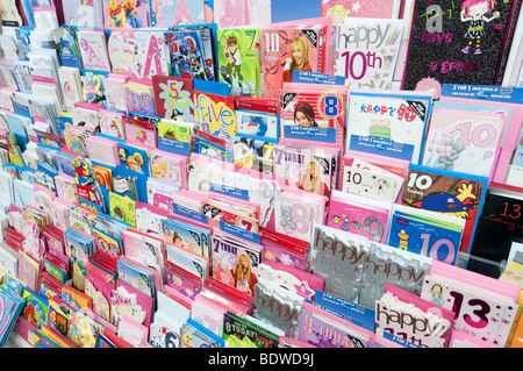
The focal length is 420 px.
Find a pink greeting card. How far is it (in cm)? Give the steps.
Pixel: (464, 141)
Opposite edges: (425, 143), (502, 137)
Span in pixels = √((502 - 425)² + (143 - 137)²) = 77 px
Physical span ≈ 13.9 cm
Distance = focal length · physical span / span in pixels = 420 · 13.9 / 77 = 75.8 cm
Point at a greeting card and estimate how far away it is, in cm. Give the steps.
Pixel: (448, 195)
Opposite edges: (408, 175), (479, 213)
Span in pixels = √((479 - 408)² + (213 - 175)²) = 81 px
Physical span ≈ 15.1 cm
Distance = focal length · physical span / span in pixels = 420 · 15.1 / 81 = 78.3 cm
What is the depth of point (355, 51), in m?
0.834
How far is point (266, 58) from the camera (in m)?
0.939
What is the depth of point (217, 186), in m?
1.030
